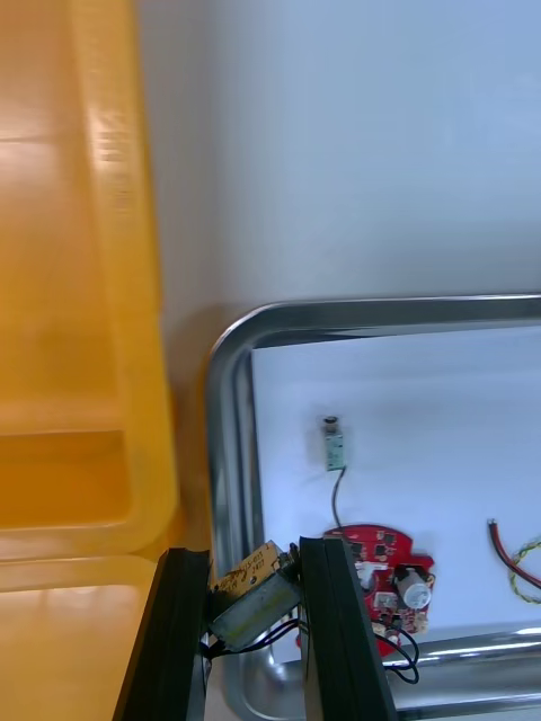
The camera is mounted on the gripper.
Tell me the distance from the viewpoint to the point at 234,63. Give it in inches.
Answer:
It's 7.2 inches away.
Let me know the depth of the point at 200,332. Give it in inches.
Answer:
The depth is 8.5 inches.
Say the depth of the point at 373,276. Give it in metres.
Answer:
The camera is 0.212 metres from the point at 373,276.
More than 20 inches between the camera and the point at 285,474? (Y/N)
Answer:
N
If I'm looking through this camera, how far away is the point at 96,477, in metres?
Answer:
Around 0.194 metres.
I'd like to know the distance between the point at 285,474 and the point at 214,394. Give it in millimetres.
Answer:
Estimated: 73 millimetres.
